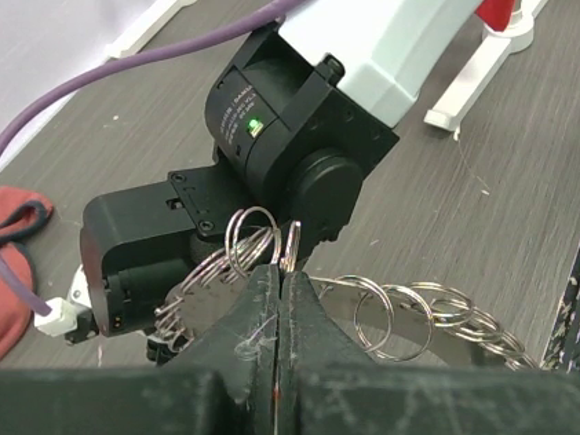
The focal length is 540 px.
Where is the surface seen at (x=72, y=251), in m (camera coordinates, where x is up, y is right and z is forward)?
(-0.039, -0.253, 0.624)

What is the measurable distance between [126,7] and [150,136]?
0.979ft

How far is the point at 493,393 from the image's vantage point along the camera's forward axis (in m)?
0.034

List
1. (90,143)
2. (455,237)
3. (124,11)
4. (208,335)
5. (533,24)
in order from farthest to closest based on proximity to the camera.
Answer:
1. (124,11)
2. (90,143)
3. (533,24)
4. (455,237)
5. (208,335)

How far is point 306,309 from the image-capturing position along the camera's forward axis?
0.359 ft

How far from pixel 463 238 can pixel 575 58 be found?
0.285 metres

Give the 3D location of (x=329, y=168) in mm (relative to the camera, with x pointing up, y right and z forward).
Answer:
(20, 16, 225)

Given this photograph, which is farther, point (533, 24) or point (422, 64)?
point (533, 24)

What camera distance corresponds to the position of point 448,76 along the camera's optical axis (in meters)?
0.654

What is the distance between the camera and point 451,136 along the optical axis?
1.966 ft

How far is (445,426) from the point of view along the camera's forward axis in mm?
33

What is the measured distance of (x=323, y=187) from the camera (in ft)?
0.752

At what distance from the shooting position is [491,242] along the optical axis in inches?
20.19

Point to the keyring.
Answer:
(251,248)

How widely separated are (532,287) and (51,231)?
533 mm

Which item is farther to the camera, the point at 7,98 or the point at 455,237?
the point at 7,98

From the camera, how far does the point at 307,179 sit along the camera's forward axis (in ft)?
0.741

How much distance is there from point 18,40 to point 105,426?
0.832 meters
